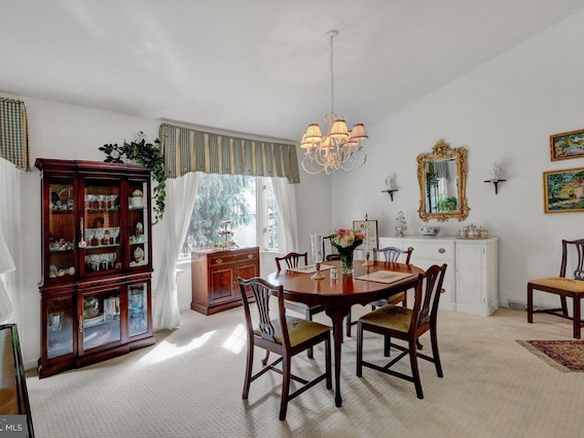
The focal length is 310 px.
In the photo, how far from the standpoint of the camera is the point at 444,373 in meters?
2.61

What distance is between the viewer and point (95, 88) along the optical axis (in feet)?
9.76

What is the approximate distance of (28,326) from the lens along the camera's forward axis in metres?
2.89

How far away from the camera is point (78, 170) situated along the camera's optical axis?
111 inches

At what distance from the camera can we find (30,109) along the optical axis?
2905mm

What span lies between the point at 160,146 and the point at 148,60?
1176mm

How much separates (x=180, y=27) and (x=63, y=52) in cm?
96

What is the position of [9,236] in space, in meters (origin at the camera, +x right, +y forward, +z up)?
(-2.54, 2.73, -0.16)

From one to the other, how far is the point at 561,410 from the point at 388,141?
4206mm

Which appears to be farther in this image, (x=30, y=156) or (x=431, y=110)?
(x=431, y=110)

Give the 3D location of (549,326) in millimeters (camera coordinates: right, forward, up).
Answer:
(2896, 3572, -1210)

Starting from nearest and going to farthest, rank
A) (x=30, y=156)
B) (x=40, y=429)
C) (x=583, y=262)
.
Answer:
(x=40, y=429)
(x=30, y=156)
(x=583, y=262)

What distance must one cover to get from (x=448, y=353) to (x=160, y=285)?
10.6 ft

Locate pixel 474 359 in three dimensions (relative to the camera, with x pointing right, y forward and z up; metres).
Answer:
(1.65, 2.85, -1.27)

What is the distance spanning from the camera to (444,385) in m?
2.45

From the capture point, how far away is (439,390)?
7.81 feet

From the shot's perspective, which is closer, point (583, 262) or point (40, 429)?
point (40, 429)

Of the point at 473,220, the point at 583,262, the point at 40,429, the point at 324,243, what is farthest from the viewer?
the point at 324,243

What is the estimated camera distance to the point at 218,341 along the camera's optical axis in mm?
3300

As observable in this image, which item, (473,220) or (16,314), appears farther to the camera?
(473,220)

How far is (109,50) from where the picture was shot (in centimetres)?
257

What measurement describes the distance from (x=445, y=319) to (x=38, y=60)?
4.93 m

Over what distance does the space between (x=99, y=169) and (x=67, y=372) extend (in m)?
1.86
